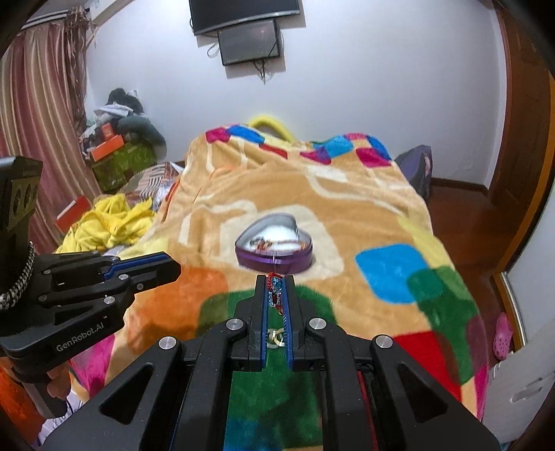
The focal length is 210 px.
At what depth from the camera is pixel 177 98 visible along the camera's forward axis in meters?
1.337

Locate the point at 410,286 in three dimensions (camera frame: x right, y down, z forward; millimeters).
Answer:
(170, 69, 215)

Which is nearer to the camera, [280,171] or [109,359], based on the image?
[109,359]

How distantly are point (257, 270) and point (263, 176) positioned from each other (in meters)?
0.226

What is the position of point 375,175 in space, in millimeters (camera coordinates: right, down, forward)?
(329, -171, 605)

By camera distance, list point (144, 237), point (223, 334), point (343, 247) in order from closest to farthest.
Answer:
point (223, 334) → point (343, 247) → point (144, 237)

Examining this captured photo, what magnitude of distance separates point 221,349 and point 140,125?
184.7cm

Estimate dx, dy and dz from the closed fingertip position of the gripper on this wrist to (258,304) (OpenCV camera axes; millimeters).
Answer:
(-7, -2, -35)

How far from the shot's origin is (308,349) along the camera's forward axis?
0.230 feet

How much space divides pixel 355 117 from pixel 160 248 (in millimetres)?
1456

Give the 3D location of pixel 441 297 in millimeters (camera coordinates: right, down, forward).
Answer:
(212, 84, 194)

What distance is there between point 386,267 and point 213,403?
261 millimetres

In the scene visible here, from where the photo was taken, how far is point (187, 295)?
0.758 feet

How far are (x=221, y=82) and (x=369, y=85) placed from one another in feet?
3.332

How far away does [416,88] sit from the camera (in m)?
0.975

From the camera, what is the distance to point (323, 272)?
261 millimetres

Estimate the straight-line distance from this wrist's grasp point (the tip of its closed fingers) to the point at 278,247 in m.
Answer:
0.161

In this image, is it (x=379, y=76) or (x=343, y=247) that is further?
(x=379, y=76)

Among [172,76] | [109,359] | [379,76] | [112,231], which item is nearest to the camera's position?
[109,359]

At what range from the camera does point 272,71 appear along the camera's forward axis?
45.05 inches

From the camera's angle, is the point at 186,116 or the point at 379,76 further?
the point at 186,116

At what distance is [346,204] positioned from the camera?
14.39 inches

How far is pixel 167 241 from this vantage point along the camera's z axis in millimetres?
298

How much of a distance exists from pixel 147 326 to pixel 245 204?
0.883 feet

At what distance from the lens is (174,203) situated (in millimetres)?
608

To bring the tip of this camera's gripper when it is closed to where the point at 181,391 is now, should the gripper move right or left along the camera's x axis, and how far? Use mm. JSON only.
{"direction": "left", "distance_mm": 32}

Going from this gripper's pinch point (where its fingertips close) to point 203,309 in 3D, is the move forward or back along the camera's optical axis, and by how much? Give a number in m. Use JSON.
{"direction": "forward", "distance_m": 0.096}
